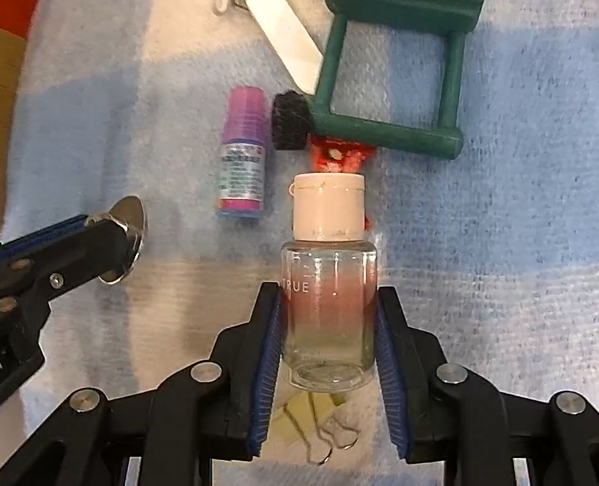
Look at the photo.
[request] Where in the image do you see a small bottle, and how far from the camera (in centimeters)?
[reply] x=327, y=297, 11.1 cm
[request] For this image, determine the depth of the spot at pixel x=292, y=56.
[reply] Roughly 14.8 cm
